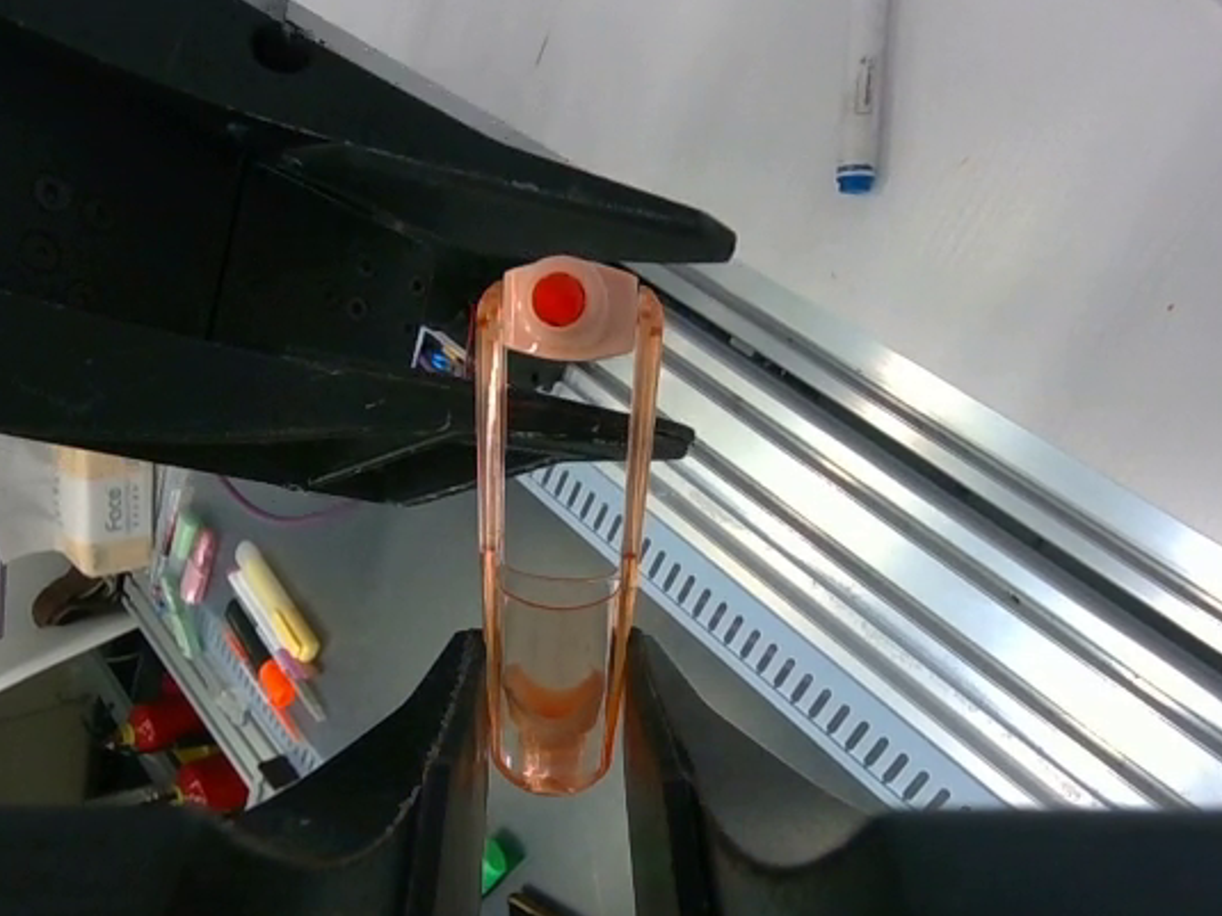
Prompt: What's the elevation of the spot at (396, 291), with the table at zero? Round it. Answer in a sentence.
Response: Measured up from the table, the spot at (396, 291) is at 25 cm.

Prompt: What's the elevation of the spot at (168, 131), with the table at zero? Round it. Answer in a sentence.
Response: Relative to the table, the height of the spot at (168, 131) is 30 cm.

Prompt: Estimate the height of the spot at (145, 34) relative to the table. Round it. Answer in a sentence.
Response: The spot at (145, 34) is 31 cm above the table.

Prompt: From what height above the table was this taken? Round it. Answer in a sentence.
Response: The camera is 38 cm above the table.

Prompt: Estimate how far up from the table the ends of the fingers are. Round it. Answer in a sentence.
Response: To bring its tips level with the table, the hand must descend 27 cm.

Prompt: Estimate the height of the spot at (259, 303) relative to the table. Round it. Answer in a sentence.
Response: The spot at (259, 303) is 28 cm above the table.

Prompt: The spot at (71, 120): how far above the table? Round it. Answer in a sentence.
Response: The spot at (71, 120) is 31 cm above the table.

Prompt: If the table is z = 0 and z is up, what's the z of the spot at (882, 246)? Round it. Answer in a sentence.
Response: Measured up from the table, the spot at (882, 246) is at 0 cm.

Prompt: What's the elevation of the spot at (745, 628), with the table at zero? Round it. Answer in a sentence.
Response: The spot at (745, 628) is 0 cm above the table.

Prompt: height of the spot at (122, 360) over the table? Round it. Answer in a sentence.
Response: Relative to the table, the height of the spot at (122, 360) is 32 cm.

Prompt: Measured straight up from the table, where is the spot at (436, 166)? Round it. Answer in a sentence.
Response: The spot at (436, 166) is 27 cm above the table.

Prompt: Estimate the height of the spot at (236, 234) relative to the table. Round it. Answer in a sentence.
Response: The spot at (236, 234) is 29 cm above the table.

